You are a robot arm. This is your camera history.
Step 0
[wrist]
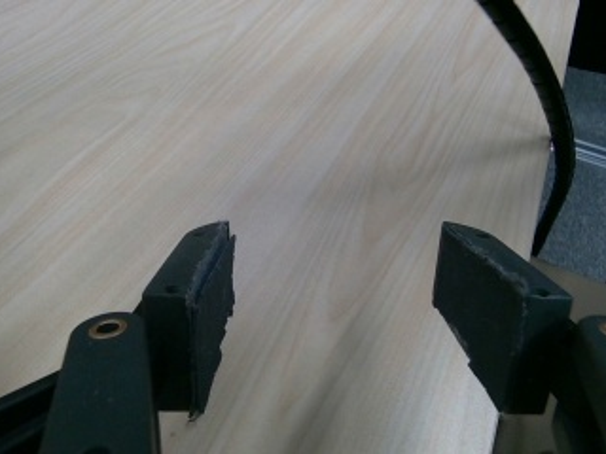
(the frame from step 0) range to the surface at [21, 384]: 0.148 meters
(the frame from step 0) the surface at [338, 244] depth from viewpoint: 0.191 meters
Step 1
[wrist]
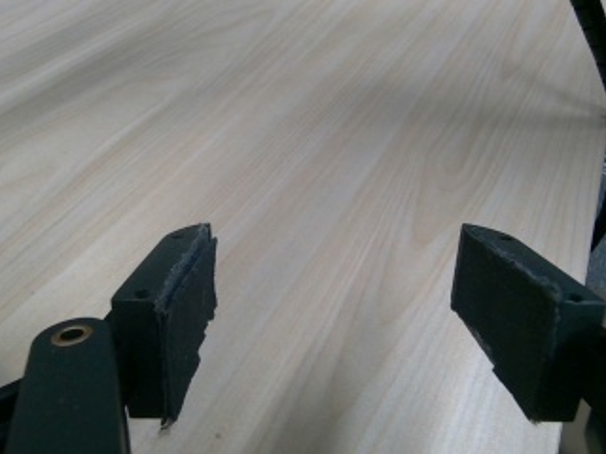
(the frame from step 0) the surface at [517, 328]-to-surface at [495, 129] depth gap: 0.173 meters
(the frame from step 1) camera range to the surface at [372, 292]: 0.168 meters
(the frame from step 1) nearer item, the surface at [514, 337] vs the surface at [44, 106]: the surface at [514, 337]
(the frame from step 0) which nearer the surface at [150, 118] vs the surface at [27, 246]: the surface at [27, 246]
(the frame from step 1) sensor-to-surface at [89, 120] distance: 0.219 meters
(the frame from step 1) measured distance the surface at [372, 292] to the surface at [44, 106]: 0.202 meters
